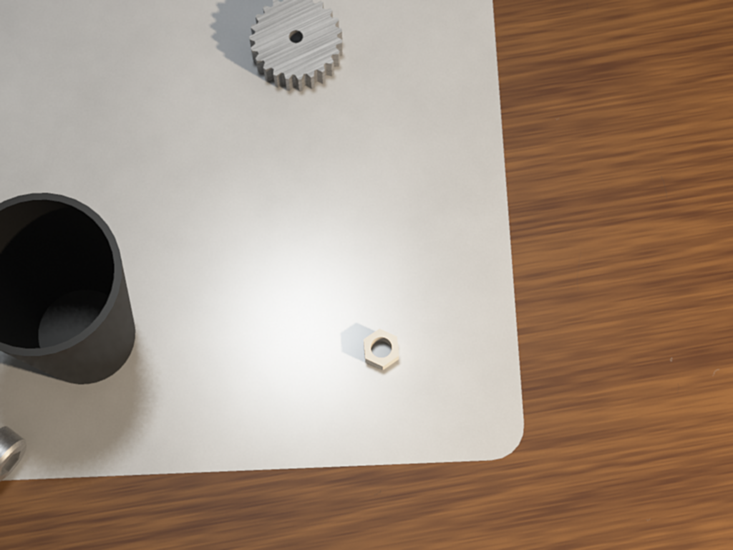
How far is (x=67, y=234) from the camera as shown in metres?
0.618

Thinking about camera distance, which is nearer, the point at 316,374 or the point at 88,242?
the point at 88,242

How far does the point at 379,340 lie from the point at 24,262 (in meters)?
0.170

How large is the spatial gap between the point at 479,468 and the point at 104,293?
0.197 m

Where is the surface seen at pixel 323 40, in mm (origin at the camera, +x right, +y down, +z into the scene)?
(-22, -117, 706)

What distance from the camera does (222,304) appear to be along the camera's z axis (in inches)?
26.89

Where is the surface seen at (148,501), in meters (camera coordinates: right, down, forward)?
(-0.101, 0.105, 0.657)

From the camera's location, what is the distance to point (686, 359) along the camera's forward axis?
0.677 metres

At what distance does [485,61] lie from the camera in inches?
28.33

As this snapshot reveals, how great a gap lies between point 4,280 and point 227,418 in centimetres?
12.3

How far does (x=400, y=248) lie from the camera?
27.22 inches

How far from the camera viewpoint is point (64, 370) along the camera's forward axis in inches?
24.29

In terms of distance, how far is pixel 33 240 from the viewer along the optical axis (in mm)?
619

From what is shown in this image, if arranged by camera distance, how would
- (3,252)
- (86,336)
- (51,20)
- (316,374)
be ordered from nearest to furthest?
(86,336), (3,252), (316,374), (51,20)

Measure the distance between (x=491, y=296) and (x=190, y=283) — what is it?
0.146 meters

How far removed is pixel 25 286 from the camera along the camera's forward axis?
64.6cm

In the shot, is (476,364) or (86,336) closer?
(86,336)
